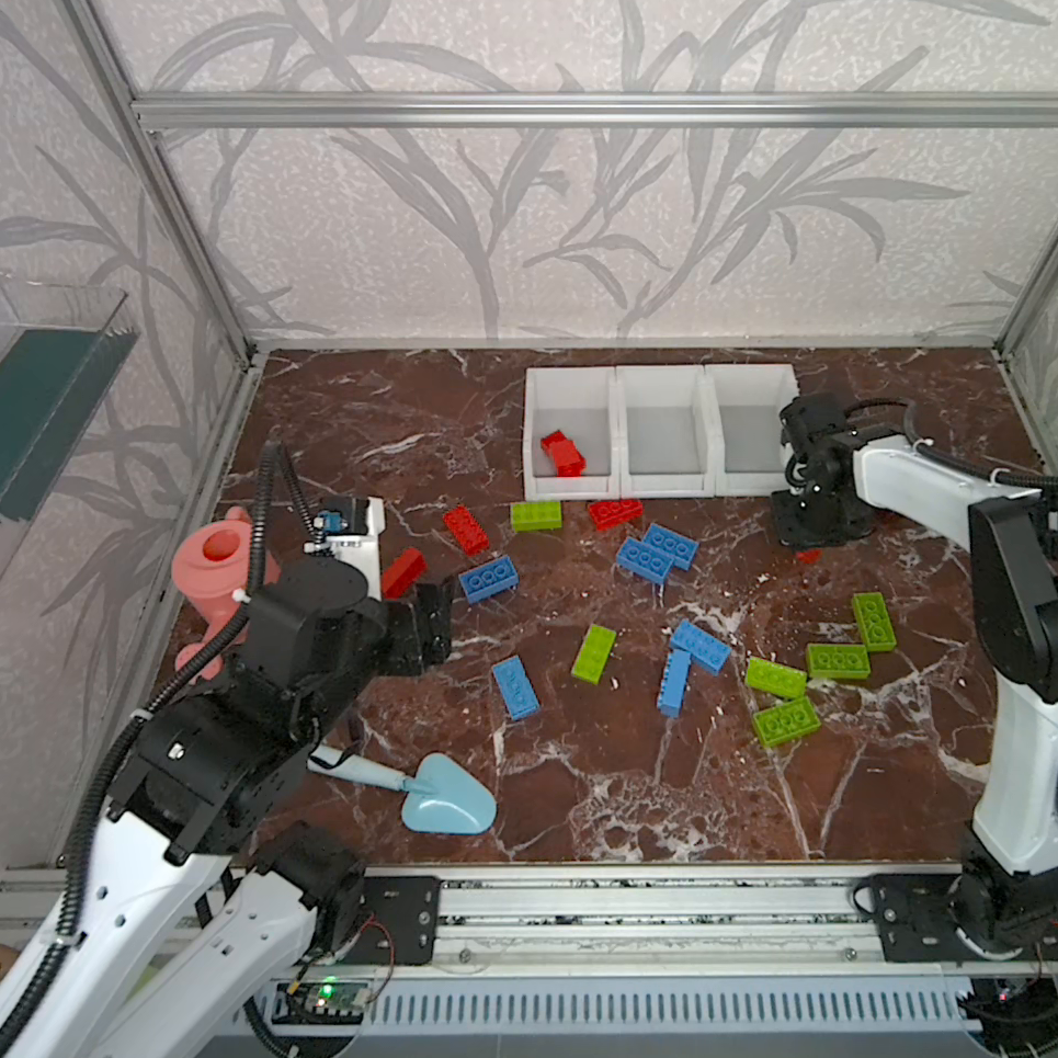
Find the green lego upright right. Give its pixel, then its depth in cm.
(878, 635), 91.6 cm
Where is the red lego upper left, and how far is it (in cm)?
(473, 537), 99.8 cm
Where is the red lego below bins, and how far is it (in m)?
(610, 514), 1.021 m
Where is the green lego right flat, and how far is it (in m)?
(825, 658), 0.896 m
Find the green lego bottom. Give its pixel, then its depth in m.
(774, 726), 0.853 m
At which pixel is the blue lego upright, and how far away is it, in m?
(675, 685), 0.871 m
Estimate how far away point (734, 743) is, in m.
0.86
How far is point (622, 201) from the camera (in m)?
1.09
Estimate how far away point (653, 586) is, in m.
0.97
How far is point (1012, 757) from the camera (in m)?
0.61
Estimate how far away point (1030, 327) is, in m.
1.21
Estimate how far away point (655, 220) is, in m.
1.11
